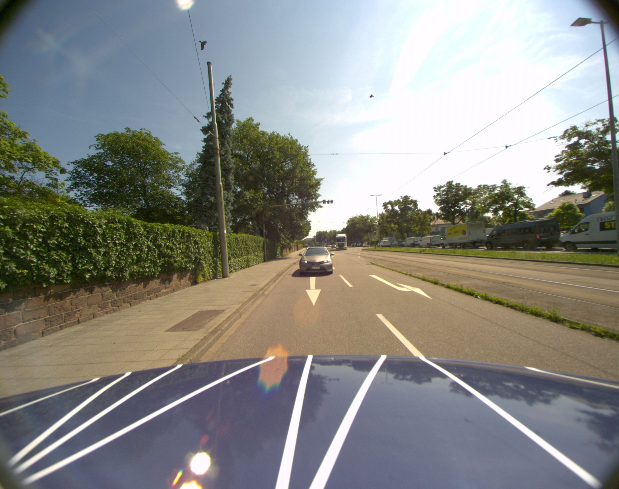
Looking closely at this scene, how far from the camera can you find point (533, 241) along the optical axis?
18705 millimetres

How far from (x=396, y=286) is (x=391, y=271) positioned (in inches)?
172

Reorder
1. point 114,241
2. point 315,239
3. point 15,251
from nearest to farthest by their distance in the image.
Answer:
point 15,251 → point 114,241 → point 315,239

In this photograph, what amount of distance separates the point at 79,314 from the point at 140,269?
5.38 ft

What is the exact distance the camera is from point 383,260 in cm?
1880

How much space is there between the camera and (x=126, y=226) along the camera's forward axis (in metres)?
6.01

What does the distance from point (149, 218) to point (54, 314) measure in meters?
18.7

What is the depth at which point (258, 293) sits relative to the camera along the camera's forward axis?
7623 millimetres

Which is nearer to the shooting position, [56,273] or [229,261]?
[56,273]

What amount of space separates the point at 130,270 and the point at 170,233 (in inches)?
65.8

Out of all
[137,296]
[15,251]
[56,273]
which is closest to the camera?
[15,251]

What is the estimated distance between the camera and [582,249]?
1663cm

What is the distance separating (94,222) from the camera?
462 cm

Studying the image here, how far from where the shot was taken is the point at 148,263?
619 cm

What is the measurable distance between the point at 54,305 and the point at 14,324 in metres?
0.57

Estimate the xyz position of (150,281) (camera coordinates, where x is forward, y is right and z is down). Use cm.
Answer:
(649, -480, 103)

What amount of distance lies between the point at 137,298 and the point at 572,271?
15642 mm

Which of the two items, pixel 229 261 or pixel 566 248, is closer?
pixel 229 261

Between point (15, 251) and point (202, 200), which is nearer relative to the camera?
point (15, 251)

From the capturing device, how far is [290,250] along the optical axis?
49186mm

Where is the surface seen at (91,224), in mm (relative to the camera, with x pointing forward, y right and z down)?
(4527, -4571, -470)

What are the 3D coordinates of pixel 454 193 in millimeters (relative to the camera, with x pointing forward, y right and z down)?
(32115, 21258, -7836)

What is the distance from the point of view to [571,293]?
593 cm
